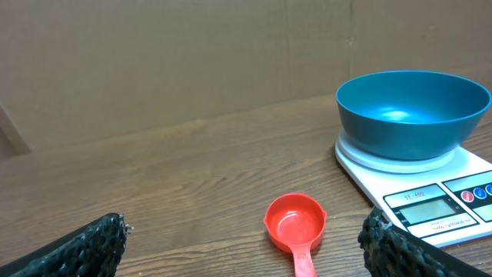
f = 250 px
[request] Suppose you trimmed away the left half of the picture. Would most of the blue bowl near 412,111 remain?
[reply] yes
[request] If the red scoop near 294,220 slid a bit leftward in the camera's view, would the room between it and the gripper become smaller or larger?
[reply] smaller
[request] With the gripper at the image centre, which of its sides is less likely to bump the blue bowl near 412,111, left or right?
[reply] left
